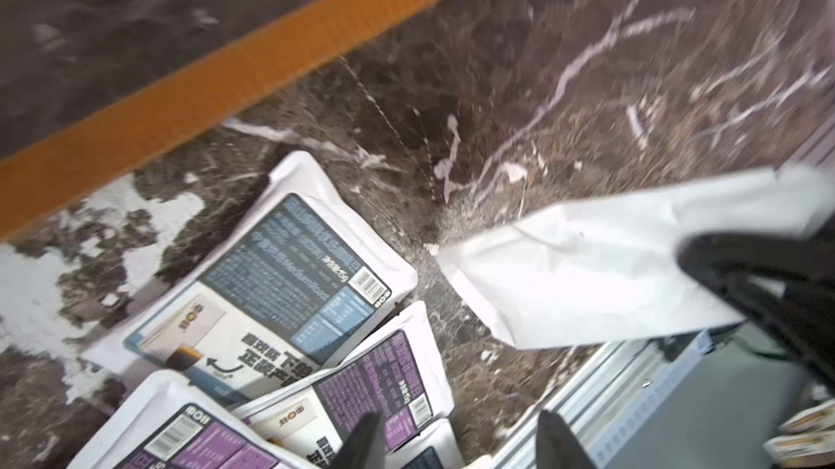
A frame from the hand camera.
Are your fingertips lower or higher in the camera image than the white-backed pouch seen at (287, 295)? lower
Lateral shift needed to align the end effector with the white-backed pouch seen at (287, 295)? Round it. 9 centimetres to the left
